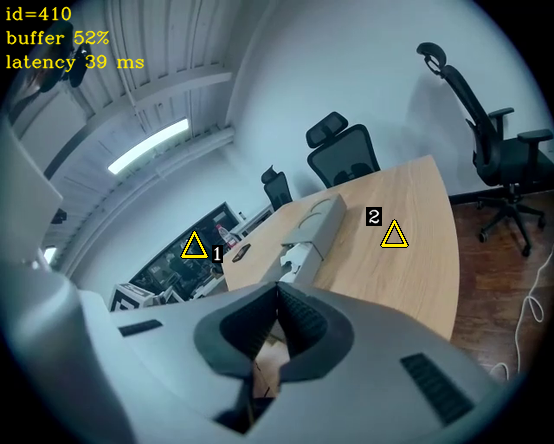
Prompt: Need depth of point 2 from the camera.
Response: 216 mm

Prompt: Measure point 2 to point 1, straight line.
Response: 2360 mm

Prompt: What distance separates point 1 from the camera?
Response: 1906 mm

